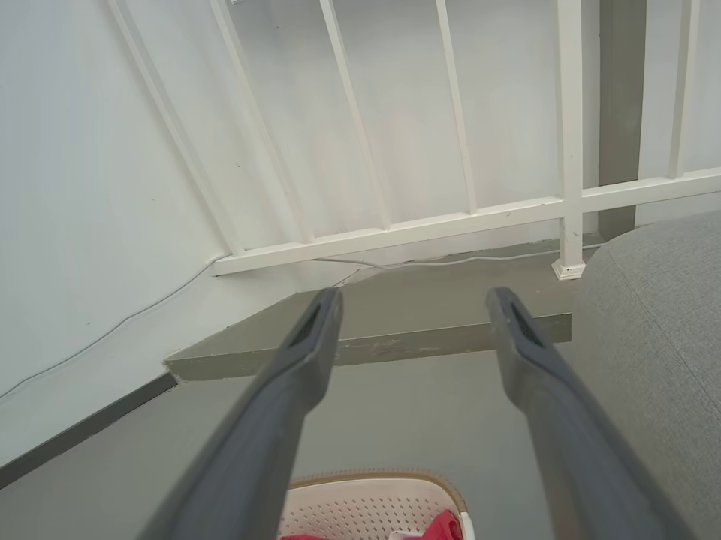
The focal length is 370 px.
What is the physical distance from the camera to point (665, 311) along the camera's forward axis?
0.972ft

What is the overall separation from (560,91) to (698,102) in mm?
310

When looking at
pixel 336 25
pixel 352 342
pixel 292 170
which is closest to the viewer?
pixel 336 25

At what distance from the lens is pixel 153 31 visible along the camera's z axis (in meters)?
0.78

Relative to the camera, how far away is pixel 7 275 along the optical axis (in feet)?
2.53

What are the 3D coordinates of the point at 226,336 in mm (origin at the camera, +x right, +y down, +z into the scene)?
(-343, 173, 991)

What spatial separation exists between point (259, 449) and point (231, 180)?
95.3 cm

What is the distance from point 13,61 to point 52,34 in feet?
0.27

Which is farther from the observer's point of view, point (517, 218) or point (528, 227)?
point (528, 227)

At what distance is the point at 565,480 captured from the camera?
2.27 inches

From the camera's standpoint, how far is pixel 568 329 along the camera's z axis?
0.68m

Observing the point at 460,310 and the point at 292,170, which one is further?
the point at 292,170

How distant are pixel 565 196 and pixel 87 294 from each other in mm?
1030

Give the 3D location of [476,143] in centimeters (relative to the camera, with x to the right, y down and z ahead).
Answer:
(29.9, -32.6, 92.0)

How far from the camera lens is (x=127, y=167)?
0.82 meters

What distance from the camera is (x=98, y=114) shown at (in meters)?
0.77

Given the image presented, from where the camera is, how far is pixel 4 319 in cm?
78.7

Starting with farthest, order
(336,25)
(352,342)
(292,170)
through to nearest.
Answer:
(292,170), (352,342), (336,25)

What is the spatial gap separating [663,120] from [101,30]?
3.885ft

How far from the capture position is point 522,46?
79.6 cm

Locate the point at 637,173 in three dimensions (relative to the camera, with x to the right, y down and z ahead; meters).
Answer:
(0.660, -0.231, 0.802)

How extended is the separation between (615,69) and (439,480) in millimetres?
872
